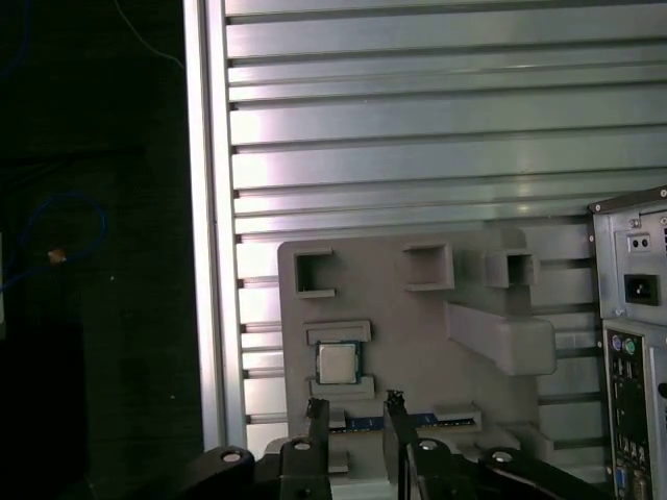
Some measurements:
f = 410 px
For this image, determine the depth of the pale silver cpu @ <337, 364>. -> roughly 0.343 meters
quick q: the surface at <267, 191> under 0.9 meters from the cam? -> yes
need distance the grey fixture @ <417, 355> to the pale silver cpu @ <337, 364> -> roughly 0.071 meters
How much farther away does the surface at <59, 216> sit than the surface at <278, 325>? -> roughly 0.847 meters
Tell me the distance between the camera and the grey fixture @ <417, 355>. -> roughly 0.358 meters
